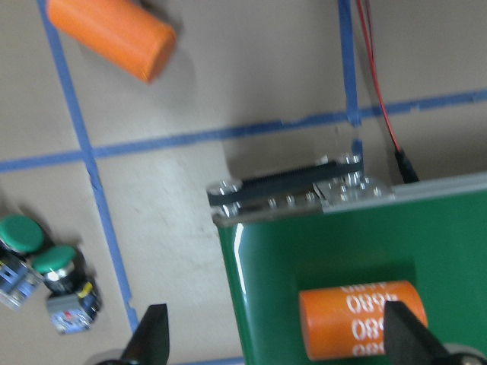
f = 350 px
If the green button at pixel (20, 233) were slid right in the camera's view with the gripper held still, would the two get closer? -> yes
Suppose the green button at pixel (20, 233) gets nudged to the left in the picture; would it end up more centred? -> no
